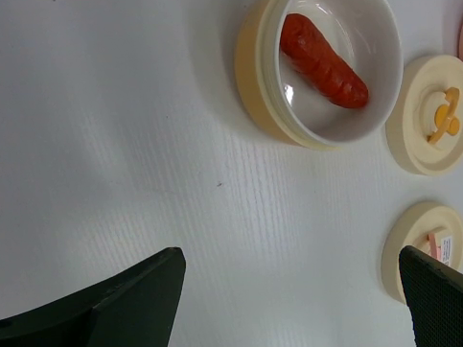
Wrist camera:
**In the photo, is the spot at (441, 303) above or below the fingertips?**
below

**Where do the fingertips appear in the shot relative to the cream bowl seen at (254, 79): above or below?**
below

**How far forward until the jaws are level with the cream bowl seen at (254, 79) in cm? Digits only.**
12.7

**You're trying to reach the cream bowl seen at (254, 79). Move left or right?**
left

